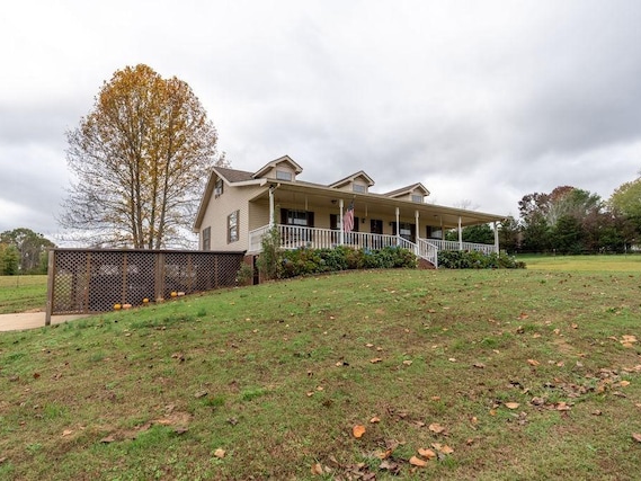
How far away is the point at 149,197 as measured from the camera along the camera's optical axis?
67.7 feet

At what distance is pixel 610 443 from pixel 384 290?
604 centimetres

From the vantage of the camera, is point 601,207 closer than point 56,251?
No

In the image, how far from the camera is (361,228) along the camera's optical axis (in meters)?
19.7

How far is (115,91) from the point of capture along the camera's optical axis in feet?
62.1

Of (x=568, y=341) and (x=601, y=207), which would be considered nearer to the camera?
(x=568, y=341)

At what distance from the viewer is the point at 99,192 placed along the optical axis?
20229 mm

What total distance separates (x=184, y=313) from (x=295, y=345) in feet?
12.0

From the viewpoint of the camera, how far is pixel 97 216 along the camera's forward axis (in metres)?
20.4

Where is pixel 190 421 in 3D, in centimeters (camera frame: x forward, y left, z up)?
(328, 119, -167)

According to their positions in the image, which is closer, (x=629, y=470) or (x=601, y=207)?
(x=629, y=470)

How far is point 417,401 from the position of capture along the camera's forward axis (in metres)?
3.53

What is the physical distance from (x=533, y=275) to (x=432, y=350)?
8.65 meters

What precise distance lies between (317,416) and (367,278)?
7871 mm

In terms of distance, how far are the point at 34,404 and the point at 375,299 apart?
5794 mm

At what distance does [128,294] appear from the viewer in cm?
1154

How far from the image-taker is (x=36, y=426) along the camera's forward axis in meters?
3.37

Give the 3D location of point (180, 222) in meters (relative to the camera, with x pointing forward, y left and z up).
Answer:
(22.30, 8.74, 1.12)

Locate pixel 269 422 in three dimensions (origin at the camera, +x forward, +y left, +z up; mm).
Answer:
(3203, 455, -1644)

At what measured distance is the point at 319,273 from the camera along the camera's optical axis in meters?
13.1

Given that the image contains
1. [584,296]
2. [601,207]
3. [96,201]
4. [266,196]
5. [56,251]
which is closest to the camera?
[584,296]

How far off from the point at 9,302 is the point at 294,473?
19160 mm

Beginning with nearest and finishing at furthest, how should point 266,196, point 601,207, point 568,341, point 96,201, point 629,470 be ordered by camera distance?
point 629,470, point 568,341, point 266,196, point 96,201, point 601,207
